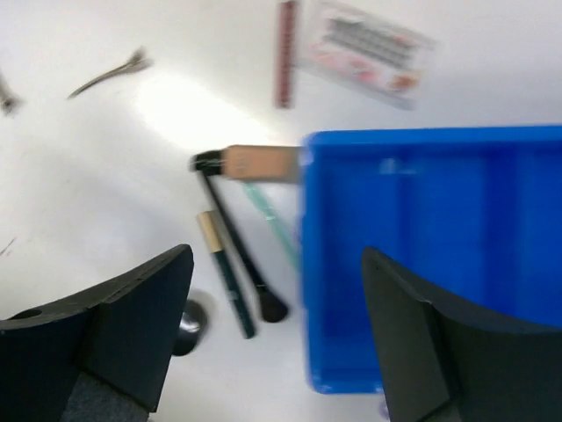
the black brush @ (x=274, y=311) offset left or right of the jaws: Left: 0.009 meters
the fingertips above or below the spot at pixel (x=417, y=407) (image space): Above
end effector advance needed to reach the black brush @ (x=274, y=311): 0.058 meters
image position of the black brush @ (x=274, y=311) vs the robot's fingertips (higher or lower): Lower
